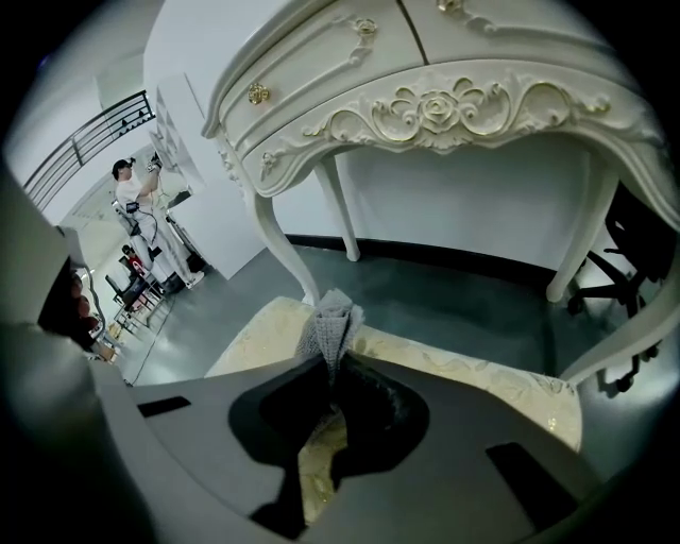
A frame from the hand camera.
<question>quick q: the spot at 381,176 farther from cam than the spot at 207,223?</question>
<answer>No.</answer>
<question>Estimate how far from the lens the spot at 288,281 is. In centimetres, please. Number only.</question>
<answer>101.2</answer>
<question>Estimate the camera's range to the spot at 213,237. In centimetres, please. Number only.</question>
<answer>114.5</answer>
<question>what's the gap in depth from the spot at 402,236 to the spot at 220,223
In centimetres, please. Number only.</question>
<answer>47.0</answer>
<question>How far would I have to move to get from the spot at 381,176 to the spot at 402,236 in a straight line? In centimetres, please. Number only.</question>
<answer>27.7</answer>
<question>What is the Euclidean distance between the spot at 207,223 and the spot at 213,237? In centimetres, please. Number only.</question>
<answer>12.5</answer>
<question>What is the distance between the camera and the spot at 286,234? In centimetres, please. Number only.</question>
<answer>128.6</answer>
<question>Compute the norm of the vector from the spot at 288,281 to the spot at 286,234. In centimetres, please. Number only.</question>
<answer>48.0</answer>
